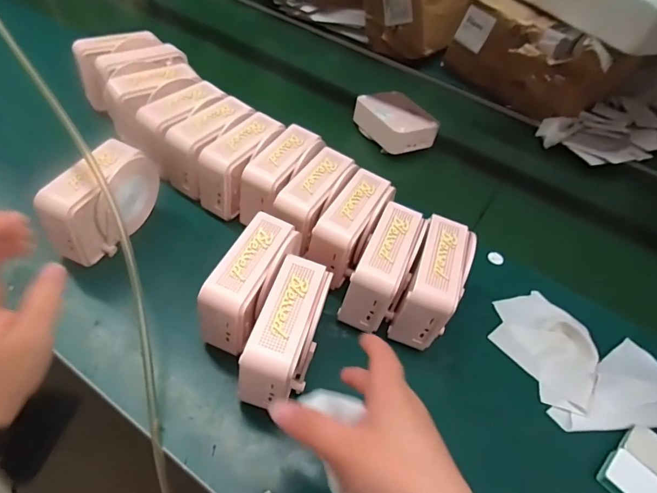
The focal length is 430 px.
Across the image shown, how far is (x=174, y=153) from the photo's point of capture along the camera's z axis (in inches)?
20.75

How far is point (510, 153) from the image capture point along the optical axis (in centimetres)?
80.0

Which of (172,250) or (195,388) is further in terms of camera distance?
(172,250)

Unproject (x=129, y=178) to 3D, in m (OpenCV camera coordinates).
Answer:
(-0.229, -0.078, 0.486)

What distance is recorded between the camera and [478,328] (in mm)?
521

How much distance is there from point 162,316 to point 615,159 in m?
0.789

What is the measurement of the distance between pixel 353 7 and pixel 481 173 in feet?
1.670

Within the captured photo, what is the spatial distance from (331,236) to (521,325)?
0.840 feet

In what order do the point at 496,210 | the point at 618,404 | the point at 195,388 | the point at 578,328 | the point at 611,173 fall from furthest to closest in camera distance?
1. the point at 611,173
2. the point at 496,210
3. the point at 578,328
4. the point at 618,404
5. the point at 195,388

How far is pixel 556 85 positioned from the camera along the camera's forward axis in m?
0.818

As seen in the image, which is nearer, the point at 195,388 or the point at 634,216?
the point at 195,388

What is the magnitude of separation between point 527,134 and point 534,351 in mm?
493

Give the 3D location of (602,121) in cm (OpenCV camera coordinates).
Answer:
(50.2, -23.0, 82.6)

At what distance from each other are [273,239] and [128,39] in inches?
16.56

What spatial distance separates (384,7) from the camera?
902 mm

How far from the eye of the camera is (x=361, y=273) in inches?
16.84

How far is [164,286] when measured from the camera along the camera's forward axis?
1.746ft

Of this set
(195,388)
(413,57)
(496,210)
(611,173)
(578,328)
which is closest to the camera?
(195,388)

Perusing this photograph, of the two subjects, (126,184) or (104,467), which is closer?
(126,184)

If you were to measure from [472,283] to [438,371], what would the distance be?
5.36 inches

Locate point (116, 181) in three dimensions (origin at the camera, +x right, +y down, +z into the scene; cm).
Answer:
(-23.6, -7.2, 46.9)

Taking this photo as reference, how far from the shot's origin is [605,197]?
0.751 metres

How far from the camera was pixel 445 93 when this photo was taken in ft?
3.009
